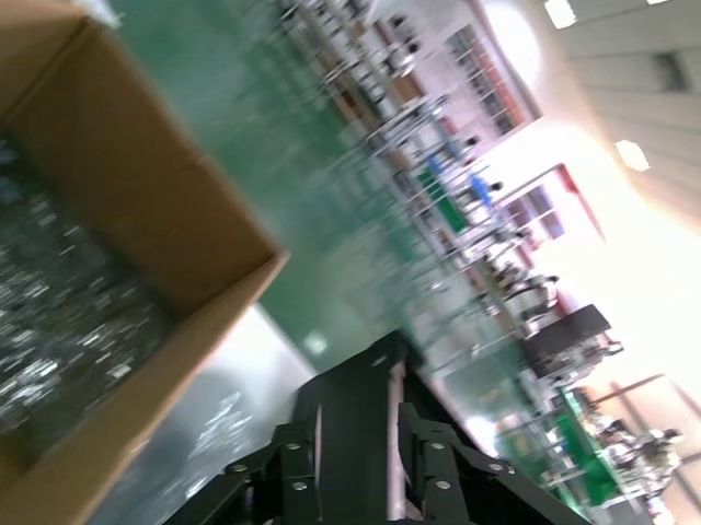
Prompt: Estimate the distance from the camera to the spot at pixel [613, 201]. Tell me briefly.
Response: It's about 21.6 feet away.

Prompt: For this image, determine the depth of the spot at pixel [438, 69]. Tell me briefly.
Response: I'd say 19.8 feet.

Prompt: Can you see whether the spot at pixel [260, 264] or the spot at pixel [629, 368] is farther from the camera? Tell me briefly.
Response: The spot at pixel [629, 368] is deeper.

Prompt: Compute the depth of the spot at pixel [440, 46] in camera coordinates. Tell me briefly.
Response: It's roughly 19.5 feet from the lens.

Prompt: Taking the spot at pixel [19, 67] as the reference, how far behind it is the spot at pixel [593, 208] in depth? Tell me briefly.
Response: 20.7 feet more distance.

